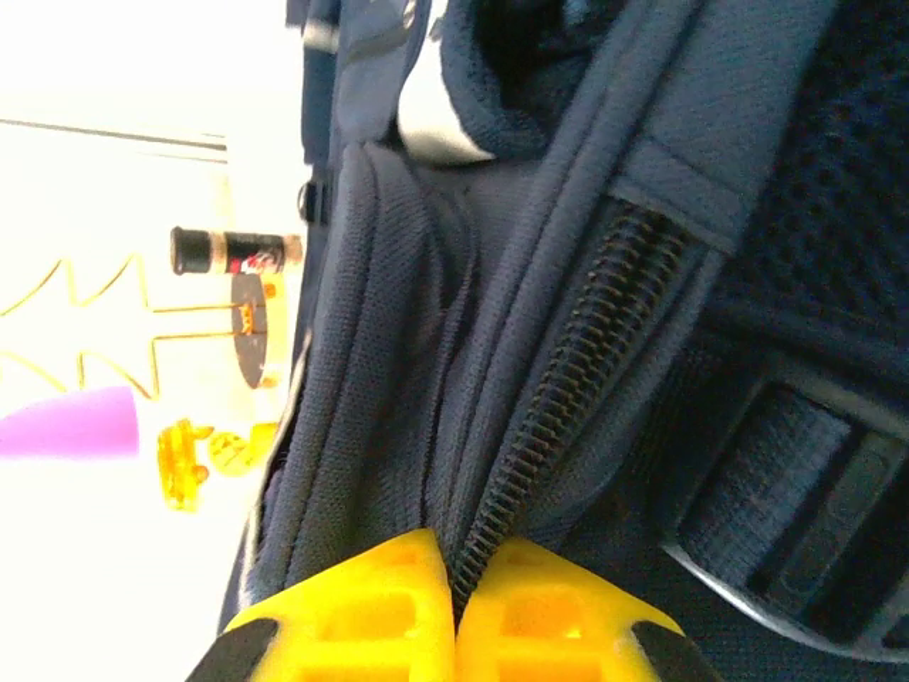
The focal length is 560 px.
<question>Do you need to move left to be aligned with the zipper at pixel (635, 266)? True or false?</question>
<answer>False</answer>
